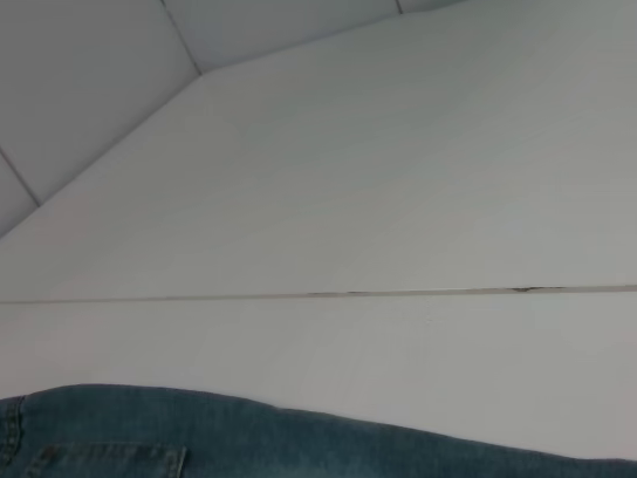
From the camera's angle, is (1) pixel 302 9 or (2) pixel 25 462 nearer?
(2) pixel 25 462

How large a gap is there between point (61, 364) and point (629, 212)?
1.366 ft

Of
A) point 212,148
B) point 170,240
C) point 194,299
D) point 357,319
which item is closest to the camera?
point 357,319

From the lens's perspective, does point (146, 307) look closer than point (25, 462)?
No

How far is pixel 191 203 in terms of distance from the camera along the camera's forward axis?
726 millimetres

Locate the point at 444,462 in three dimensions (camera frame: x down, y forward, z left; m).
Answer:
(0.098, 0.314, -0.055)

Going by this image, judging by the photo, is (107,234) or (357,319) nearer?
(357,319)

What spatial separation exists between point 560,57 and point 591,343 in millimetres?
372

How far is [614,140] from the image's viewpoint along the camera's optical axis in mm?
491

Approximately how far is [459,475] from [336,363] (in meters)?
0.12

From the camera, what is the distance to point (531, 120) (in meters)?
0.57

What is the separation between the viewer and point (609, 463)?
28.1 centimetres

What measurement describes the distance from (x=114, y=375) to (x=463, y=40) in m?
0.52

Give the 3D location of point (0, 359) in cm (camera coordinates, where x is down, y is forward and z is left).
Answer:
(10.2, 60.1, 26.9)

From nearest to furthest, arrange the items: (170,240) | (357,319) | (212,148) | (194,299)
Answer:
(357,319)
(194,299)
(170,240)
(212,148)

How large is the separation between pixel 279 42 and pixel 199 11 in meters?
0.13

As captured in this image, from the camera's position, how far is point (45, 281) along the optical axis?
711mm

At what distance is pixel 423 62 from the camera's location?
77.3 cm

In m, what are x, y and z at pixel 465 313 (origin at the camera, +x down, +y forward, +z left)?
(0.042, 0.401, -0.083)

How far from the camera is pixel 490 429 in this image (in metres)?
0.33

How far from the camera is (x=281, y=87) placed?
36.18 inches

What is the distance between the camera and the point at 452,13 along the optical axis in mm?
867

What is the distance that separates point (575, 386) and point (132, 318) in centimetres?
35.6
